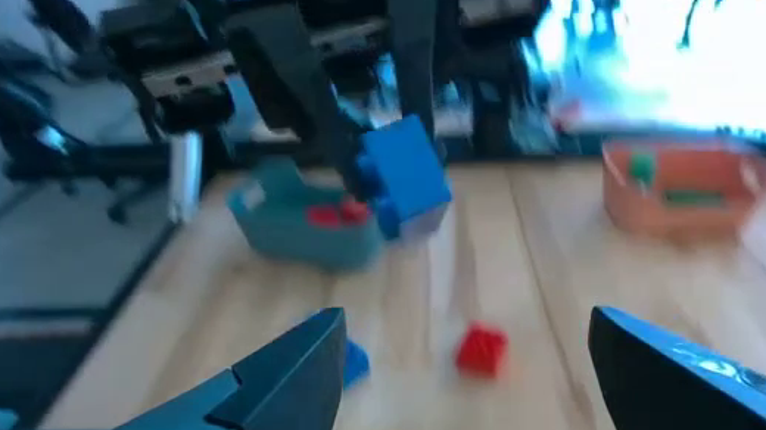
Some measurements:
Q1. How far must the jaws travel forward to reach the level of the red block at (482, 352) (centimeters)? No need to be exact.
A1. 20 centimeters

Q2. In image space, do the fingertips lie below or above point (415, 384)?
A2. above

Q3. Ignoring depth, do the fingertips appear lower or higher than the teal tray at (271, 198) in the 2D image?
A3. lower

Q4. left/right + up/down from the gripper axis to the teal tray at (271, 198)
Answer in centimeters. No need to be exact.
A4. left: 18 centimeters, down: 7 centimeters

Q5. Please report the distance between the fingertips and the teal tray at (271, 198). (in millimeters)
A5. 443 millimeters

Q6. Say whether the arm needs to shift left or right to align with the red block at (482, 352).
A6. right

